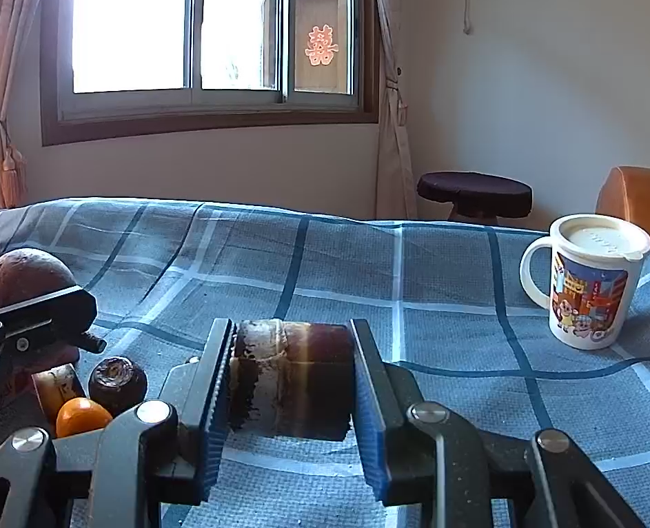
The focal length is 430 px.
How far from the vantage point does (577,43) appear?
1752 millimetres

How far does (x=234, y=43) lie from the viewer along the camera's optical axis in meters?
1.594

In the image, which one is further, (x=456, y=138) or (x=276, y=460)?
(x=456, y=138)

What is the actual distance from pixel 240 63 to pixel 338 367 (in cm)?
181.5

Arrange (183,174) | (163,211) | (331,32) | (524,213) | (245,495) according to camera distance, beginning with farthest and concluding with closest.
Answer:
(331,32)
(524,213)
(183,174)
(163,211)
(245,495)

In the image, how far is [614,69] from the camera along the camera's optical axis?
5.482ft

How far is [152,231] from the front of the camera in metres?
0.459

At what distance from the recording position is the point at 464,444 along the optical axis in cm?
7.1

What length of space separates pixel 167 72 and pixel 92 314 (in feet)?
4.996

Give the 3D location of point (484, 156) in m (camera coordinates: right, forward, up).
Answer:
(0.953, 2.314, 0.608)

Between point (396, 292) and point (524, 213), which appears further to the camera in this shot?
point (524, 213)

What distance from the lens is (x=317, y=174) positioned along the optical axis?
6.779 feet

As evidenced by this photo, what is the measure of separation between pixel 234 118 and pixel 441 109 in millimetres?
1398

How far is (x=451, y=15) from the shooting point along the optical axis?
2.144 meters

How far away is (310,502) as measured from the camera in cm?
18.6

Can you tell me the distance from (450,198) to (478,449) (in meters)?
2.021

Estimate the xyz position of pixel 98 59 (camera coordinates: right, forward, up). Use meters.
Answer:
(-0.753, 1.149, 0.676)

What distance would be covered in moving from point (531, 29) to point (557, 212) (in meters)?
1.038

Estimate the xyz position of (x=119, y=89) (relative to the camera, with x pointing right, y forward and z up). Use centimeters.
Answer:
(-69.6, 123.0, 58.8)

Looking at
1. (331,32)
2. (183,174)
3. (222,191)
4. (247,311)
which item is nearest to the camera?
(247,311)

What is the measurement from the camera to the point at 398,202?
2.456 meters

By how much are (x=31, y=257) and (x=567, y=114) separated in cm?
243.8

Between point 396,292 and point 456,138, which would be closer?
point 396,292
